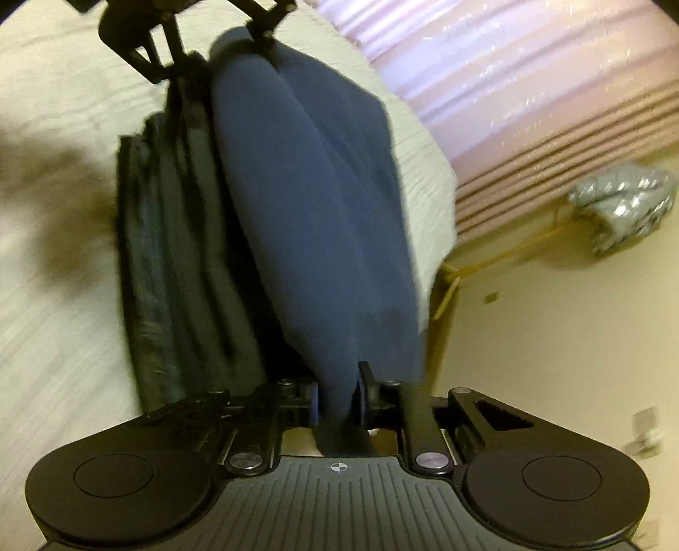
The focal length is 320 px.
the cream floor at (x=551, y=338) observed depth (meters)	1.117
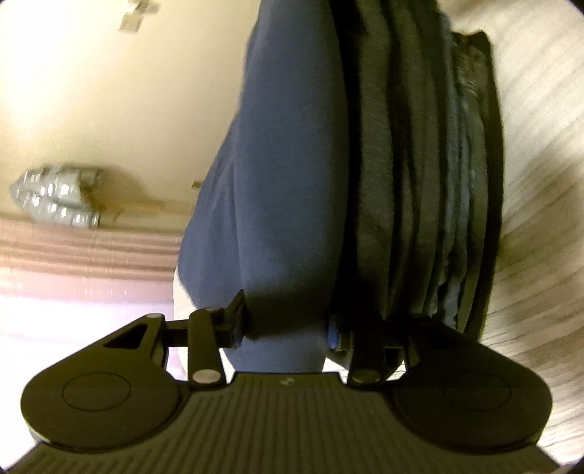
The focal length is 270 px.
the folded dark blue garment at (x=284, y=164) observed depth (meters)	0.102
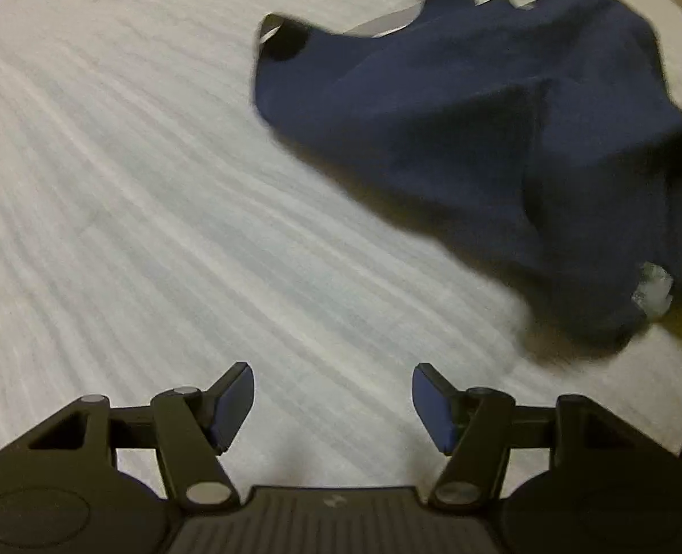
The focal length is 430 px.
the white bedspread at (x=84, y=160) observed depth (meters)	0.356
